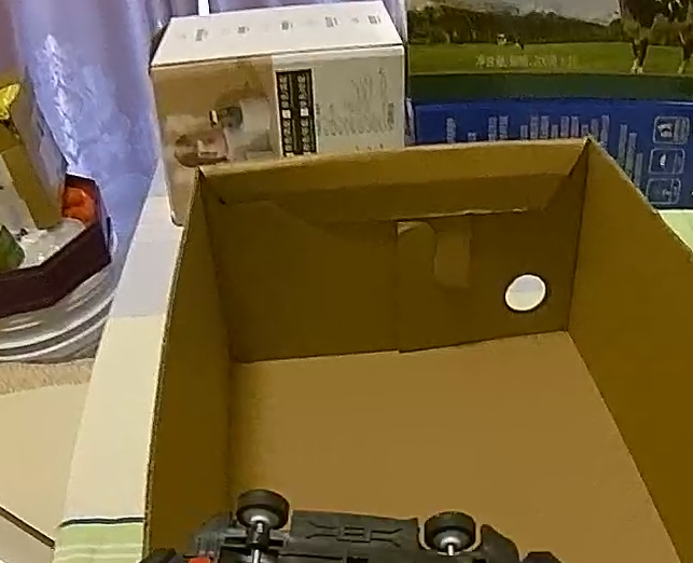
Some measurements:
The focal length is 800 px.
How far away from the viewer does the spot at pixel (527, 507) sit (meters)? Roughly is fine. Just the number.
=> 0.37
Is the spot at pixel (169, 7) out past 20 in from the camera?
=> yep
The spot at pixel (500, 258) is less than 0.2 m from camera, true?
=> nope
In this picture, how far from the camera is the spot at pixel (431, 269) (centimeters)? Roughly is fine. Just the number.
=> 44
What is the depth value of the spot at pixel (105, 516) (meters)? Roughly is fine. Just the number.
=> 0.38
